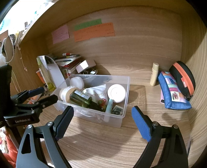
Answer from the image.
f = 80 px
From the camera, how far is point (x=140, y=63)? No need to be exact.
About 320 mm
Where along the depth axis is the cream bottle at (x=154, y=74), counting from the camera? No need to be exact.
About 269 mm
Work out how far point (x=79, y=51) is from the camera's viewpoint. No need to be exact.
About 383 mm
